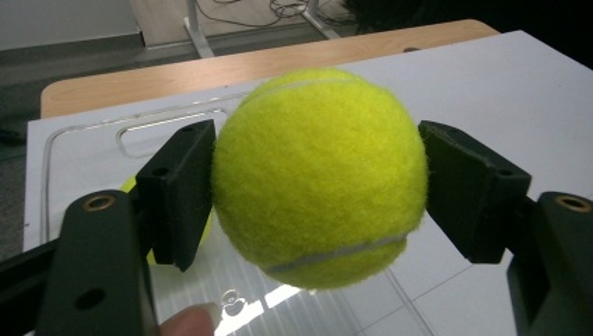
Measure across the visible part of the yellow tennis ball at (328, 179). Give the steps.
Physical size ~ 6.6 cm
Opposite edges: (213, 179), (427, 179)
Size in the image = 427 - 213 = 214 px
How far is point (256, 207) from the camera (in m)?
0.085
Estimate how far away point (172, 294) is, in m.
0.210
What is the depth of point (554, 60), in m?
0.529
